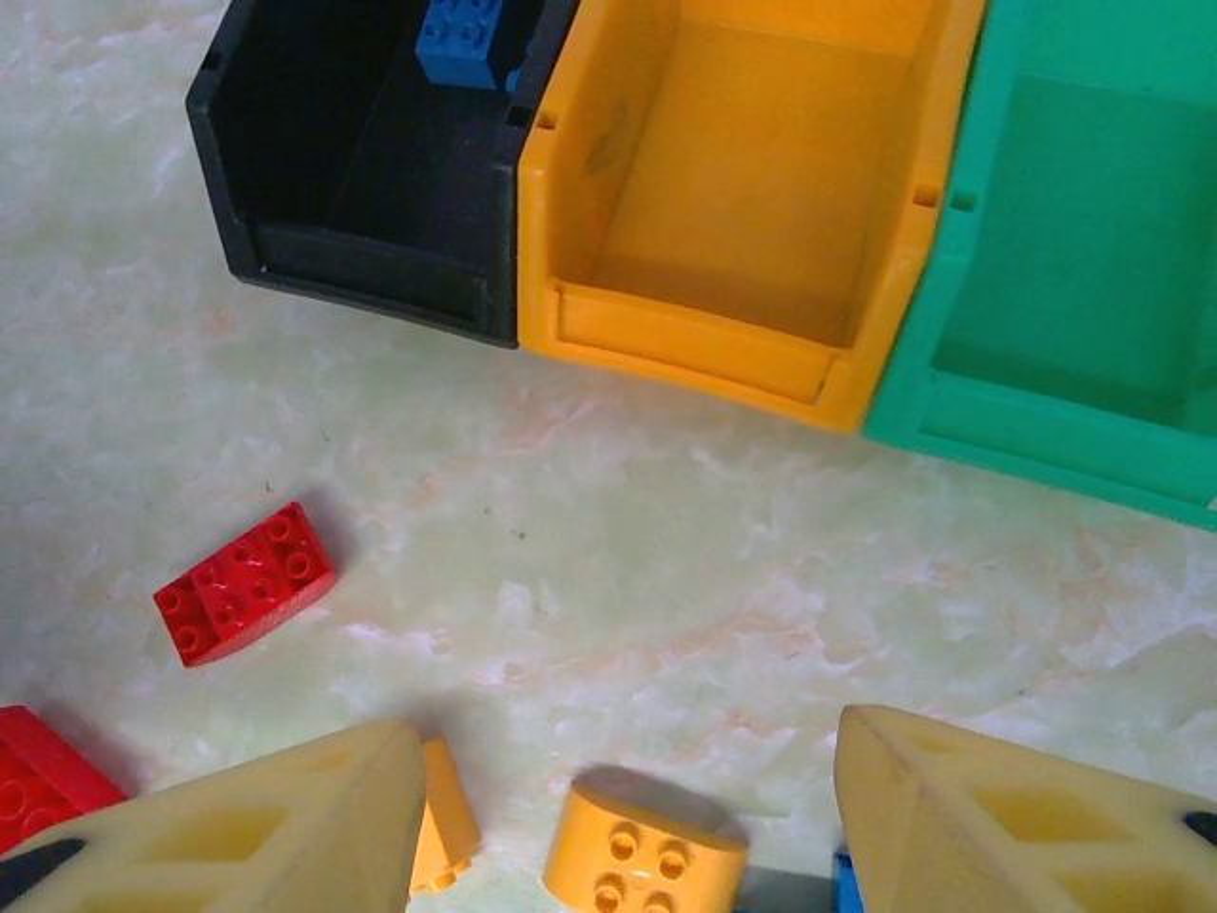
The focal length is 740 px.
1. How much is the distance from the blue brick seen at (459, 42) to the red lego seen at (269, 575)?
22.7 cm
